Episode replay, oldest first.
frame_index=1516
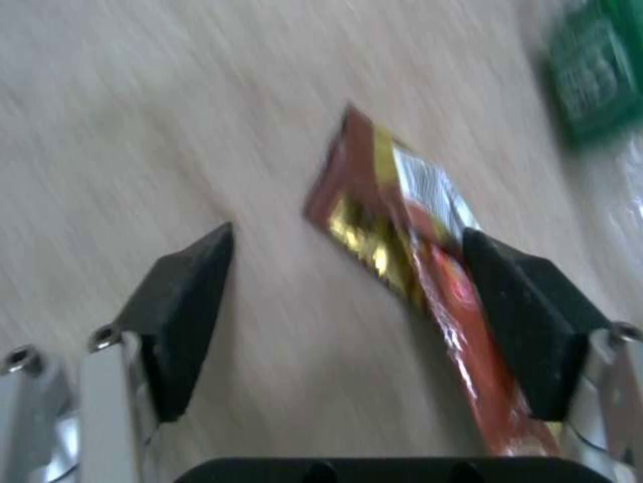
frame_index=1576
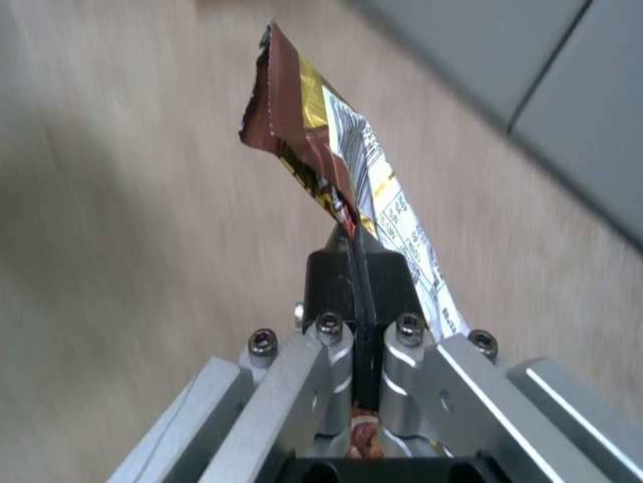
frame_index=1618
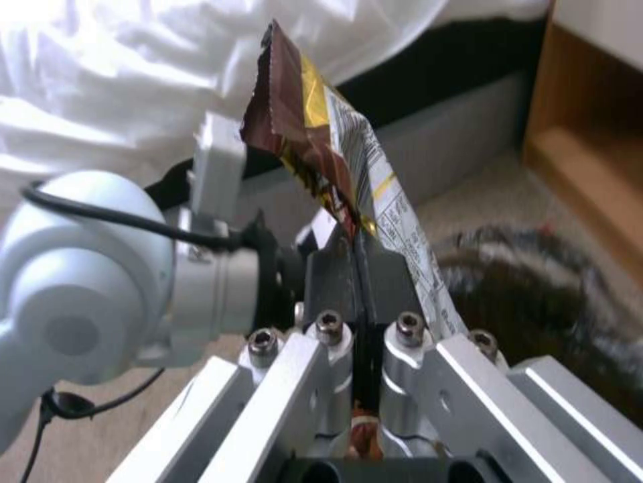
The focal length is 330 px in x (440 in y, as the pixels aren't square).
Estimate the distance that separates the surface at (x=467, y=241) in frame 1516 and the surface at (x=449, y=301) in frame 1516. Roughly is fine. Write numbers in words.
two centimetres
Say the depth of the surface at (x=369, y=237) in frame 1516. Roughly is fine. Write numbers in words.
thirteen centimetres
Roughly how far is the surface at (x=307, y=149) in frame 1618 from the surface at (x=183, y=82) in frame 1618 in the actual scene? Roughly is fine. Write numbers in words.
forty-seven centimetres
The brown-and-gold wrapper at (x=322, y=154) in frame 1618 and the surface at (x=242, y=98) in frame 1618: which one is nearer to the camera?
the brown-and-gold wrapper at (x=322, y=154) in frame 1618
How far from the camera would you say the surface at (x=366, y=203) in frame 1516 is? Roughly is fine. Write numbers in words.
thirteen centimetres
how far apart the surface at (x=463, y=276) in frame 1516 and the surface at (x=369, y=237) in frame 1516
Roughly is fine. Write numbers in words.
four centimetres
